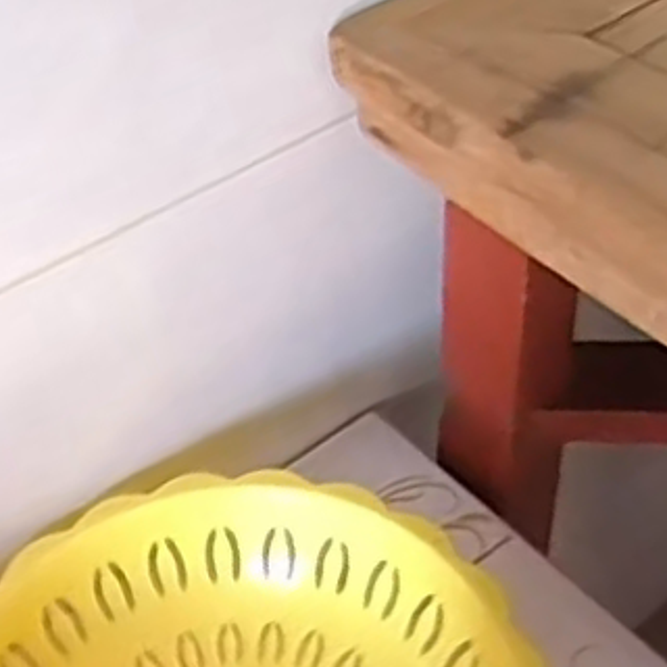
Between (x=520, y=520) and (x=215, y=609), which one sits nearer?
(x=215, y=609)

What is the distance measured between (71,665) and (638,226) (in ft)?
1.074

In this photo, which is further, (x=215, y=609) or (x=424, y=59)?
(x=215, y=609)

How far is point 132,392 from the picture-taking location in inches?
26.63

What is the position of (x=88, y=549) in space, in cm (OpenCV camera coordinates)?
(-11.0, 9.6, 56.5)

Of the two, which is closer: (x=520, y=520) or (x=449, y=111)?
(x=449, y=111)

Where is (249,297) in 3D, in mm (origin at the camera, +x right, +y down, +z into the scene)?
(-46, -20, 666)

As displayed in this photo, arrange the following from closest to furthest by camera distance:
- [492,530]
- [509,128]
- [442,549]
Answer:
[509,128] < [442,549] < [492,530]

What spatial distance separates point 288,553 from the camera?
1.894 ft

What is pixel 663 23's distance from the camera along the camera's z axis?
0.489m

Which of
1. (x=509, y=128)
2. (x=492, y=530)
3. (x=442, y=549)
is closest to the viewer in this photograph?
(x=509, y=128)

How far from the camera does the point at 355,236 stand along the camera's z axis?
2.136 feet

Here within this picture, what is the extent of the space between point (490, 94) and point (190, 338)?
0.274m

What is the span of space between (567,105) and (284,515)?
0.238m

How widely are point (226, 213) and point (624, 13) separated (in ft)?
0.818

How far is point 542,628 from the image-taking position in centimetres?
59.3

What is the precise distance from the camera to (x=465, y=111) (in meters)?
0.450

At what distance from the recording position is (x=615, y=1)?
50.9 centimetres

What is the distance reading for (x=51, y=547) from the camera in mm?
557

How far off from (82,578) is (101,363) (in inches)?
5.62

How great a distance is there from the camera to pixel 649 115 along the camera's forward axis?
17.60 inches

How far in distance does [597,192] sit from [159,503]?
268mm

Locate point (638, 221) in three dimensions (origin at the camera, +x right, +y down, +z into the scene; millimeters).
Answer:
(103, -37, 402)
